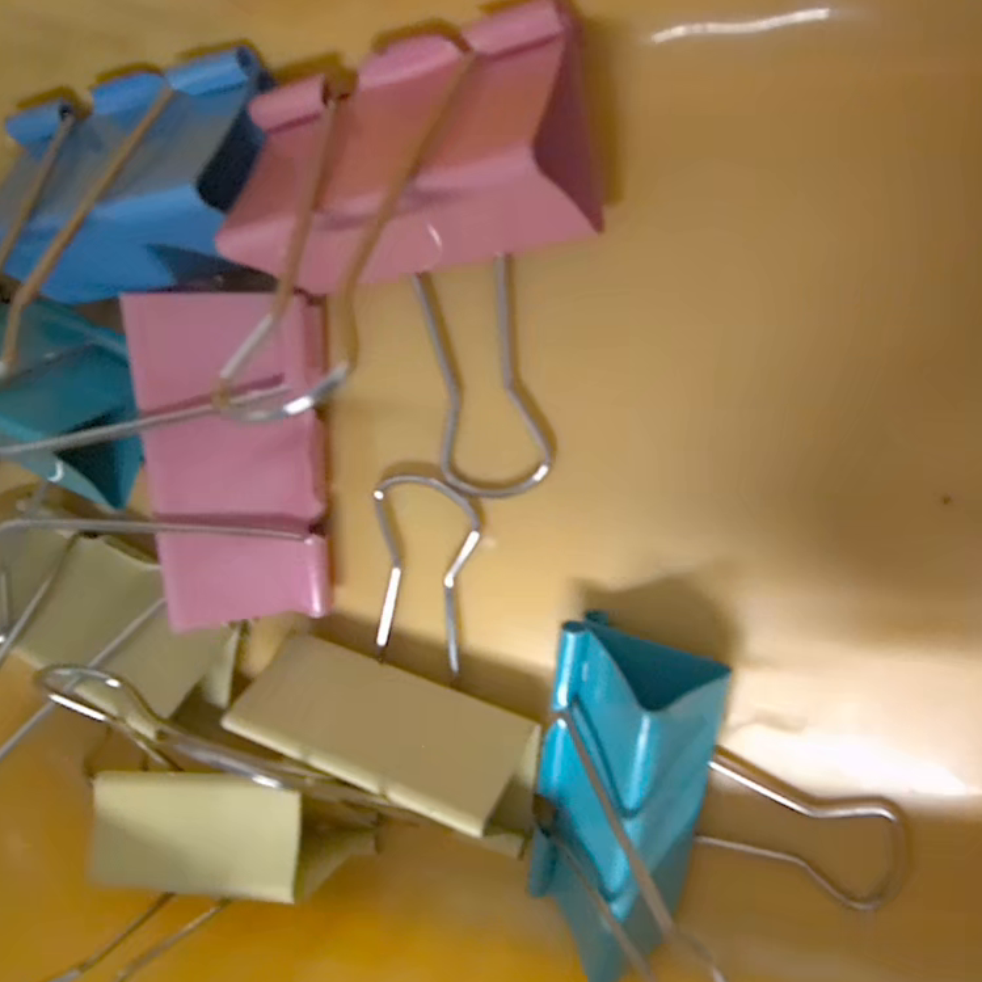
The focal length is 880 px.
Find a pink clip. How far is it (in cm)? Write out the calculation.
Location: (504, 190)
Edge pixels: (243, 191), (585, 111)
Apparent span = √((585 - 243)² + (191 - 111)²) = 351 px
Physical span ≈ 4.9 cm
Distance = focal length · physical span / apparent span = 880 · 4.9 / 351 = 12.3 cm
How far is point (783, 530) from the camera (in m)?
0.132
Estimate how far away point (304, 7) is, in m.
0.121
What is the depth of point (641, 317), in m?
0.129
